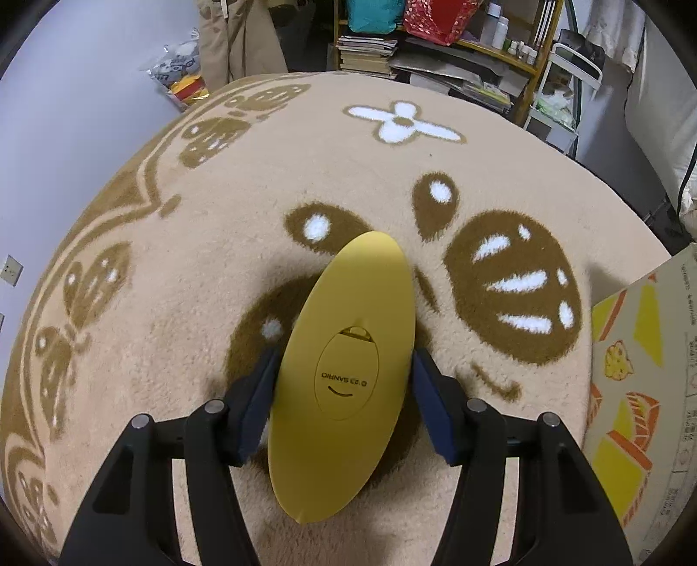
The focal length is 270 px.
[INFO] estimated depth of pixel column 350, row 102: 9 inches
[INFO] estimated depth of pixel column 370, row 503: 4 inches
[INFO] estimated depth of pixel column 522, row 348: 5 inches
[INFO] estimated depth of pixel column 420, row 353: 4 inches
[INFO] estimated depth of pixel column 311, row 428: 4 inches
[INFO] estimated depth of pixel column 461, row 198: 7 inches
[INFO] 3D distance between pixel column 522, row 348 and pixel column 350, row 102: 11 inches
